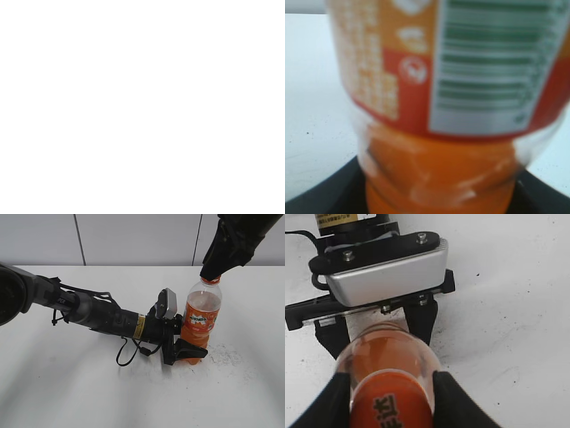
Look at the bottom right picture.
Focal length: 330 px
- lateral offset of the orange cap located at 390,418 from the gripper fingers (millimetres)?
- Left by 1 millimeter.
